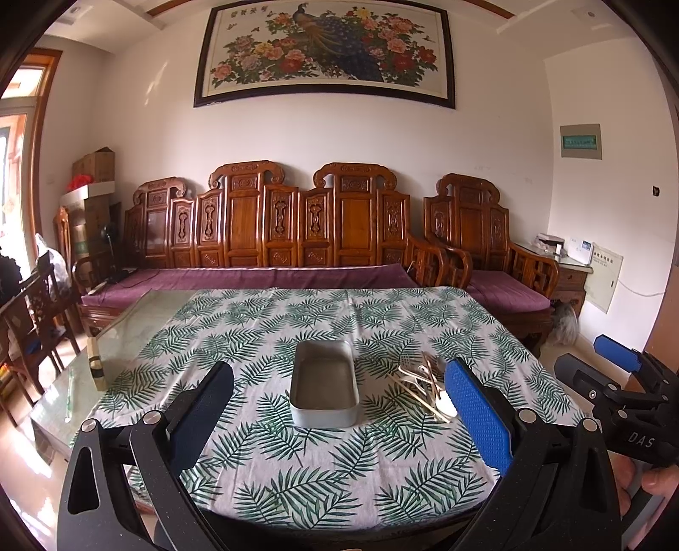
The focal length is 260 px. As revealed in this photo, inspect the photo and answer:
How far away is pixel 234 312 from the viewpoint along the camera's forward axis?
0.805 meters

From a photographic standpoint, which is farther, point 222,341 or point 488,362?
point 222,341

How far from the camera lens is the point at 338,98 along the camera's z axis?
136.3cm

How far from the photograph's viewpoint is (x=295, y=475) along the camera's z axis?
32.5 cm

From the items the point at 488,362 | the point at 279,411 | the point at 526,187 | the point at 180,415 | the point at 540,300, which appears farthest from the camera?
the point at 526,187

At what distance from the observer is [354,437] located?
0.402 m

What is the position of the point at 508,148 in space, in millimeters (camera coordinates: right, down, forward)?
(1294, -1074, 1476)

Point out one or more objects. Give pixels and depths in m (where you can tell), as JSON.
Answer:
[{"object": "leaf-print tablecloth", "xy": [297, 466], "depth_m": 0.340}, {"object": "empty grey metal tin", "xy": [325, 385], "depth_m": 0.525}, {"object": "carved wooden bench", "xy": [272, 237], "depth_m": 1.572}, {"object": "small block", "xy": [96, 365]}]

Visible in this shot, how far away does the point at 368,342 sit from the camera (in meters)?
0.679

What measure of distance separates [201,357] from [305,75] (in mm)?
1710

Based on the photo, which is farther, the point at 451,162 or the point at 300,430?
the point at 451,162

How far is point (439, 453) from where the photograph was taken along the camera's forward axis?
0.358 m

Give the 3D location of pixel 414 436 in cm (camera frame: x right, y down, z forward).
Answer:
(13.5, 26.4, 39.9)

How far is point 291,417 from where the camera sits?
44.0cm

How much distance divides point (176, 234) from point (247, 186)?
609 millimetres

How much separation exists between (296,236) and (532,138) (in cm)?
207.1

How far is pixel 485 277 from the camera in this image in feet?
4.774

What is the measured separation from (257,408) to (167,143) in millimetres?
1916
